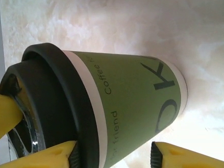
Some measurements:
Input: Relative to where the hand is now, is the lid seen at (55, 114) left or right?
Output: left
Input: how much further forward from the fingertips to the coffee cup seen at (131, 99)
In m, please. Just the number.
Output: 0.027
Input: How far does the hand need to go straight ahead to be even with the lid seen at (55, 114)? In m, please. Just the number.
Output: 0.005
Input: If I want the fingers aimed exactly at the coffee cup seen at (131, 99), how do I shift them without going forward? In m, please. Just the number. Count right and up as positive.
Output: (0.008, 0.012)
